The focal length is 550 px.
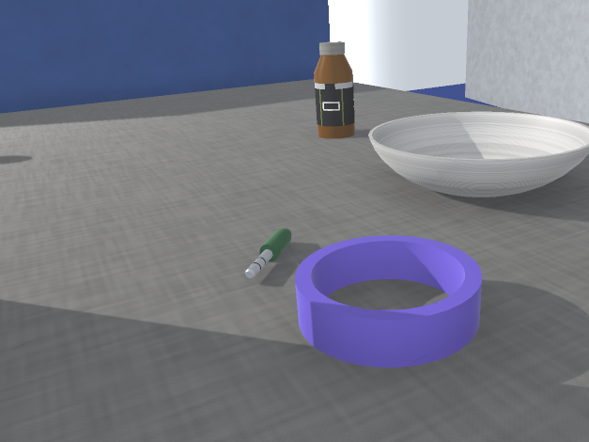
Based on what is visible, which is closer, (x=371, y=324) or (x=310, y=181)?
(x=371, y=324)

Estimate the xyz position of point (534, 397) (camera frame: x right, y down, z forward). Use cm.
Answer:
(9.5, 7.0, 21.0)

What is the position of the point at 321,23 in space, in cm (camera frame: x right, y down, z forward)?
(6.1, -43.4, 121.6)

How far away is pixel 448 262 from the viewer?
0.285 m

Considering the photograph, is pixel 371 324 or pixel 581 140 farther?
pixel 581 140

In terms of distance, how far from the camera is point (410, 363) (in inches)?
9.28

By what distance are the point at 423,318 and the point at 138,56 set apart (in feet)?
3.257

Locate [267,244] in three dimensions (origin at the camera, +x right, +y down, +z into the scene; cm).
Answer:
(-1.7, 1.4, 34.6)

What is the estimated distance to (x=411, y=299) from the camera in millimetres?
290

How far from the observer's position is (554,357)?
0.232 meters

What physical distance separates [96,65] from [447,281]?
94.9 cm

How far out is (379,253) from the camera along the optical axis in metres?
0.309

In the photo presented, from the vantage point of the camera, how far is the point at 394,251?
1.007ft

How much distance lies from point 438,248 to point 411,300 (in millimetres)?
31

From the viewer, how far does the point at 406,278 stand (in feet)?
1.019

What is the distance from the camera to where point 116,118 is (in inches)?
35.61

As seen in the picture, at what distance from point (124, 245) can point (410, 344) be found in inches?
9.25

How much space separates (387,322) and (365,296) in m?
0.068

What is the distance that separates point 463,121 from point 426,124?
39mm

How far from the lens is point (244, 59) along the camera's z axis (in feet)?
3.842
